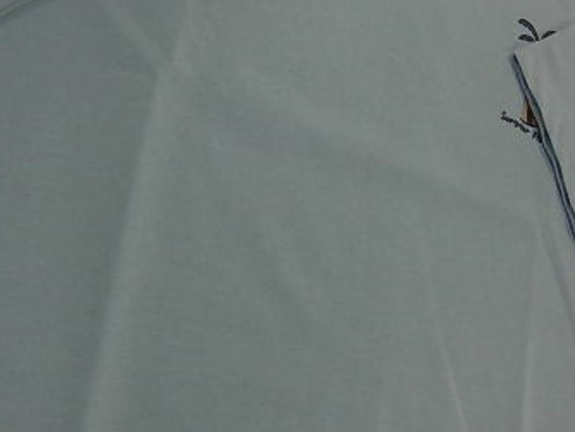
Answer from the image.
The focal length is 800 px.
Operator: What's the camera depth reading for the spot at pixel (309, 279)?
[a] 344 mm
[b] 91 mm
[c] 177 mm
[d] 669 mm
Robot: a
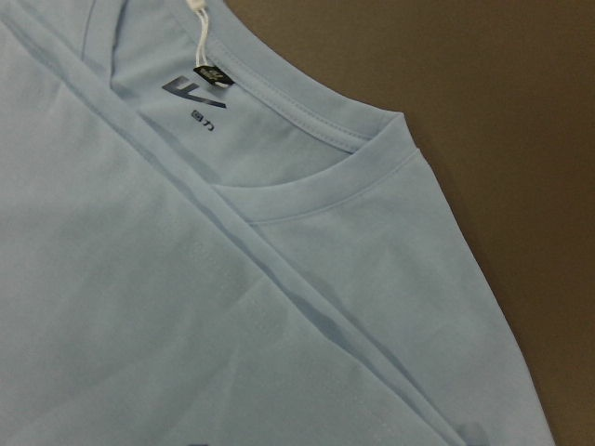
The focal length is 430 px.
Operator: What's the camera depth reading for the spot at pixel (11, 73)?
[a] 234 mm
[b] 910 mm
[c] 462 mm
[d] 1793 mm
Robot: a
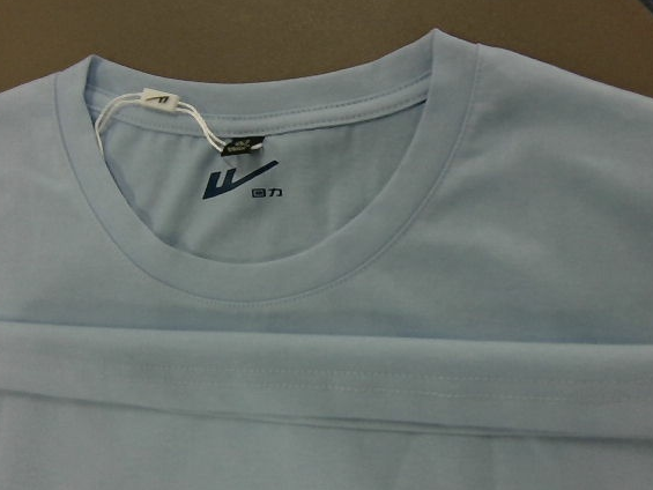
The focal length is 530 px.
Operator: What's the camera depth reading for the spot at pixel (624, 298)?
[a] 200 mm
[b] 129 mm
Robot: a
